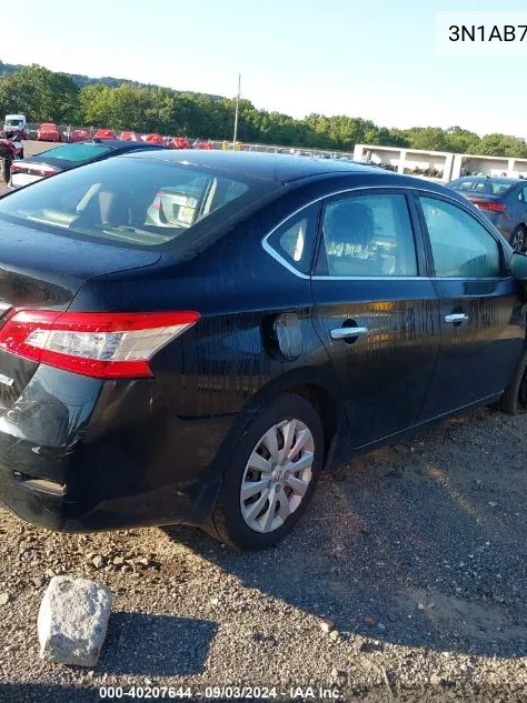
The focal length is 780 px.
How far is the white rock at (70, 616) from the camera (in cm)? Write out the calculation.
Edges: (70, 576), (70, 666)
Real size: about 31.3 cm
Apparent size = 666 - 576 = 90 px
Depth = focal length * real size / apparent size = 780 * 31.3 / 90 = 271.3 cm
